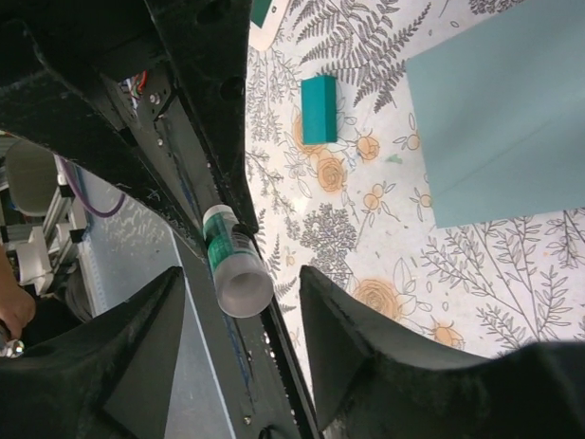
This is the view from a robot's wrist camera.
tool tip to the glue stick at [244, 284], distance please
~0.4 inches
